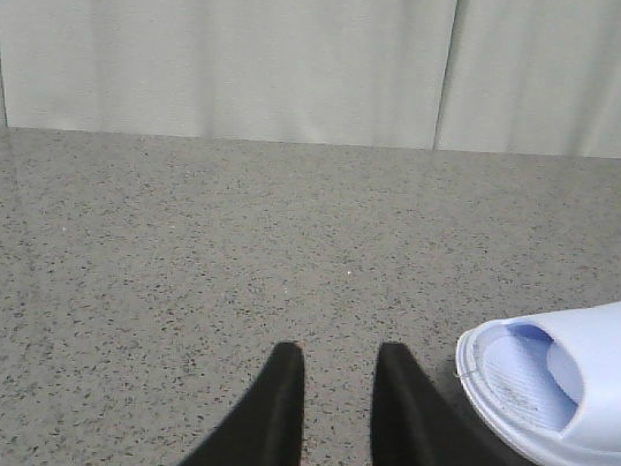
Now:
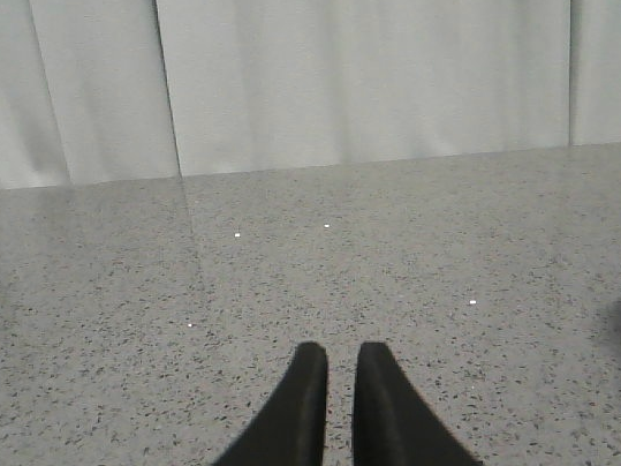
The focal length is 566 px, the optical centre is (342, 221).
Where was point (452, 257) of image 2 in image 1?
[300, 287]
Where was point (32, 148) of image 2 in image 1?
out of view
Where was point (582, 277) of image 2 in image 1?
[420, 325]
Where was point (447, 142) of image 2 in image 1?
[317, 129]
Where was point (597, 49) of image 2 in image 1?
[472, 59]
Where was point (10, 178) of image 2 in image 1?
out of view
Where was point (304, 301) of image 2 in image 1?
[131, 337]
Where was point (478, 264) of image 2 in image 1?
[325, 299]
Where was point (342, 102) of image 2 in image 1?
[209, 69]
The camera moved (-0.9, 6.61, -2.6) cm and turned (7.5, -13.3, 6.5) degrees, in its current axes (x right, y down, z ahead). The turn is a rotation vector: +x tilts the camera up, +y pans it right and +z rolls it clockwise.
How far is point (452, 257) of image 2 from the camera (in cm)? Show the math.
Same point in image 1: (300, 287)
Lens distortion: small
With the camera's turn undone = (300, 287) rotated by (-7.5, 13.3, -6.5) degrees = (445, 362)
Disparity in y = 362 − 257 = 105 px
Pixels from centre = 362 − 221 = 141 px
Depth = (focal length × move down − pixels from centre × move ahead) / disparity = (566 × 6.61 − 141 × (-2.6)) / 105 = (3741.26 − (-366.6)) / 105 = 4107.86 / 105 = 39.1 cm
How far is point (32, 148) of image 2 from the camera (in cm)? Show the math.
Same point in image 1: out of view, so can't triangulate
Estimated depth ≈ 62.2 cm
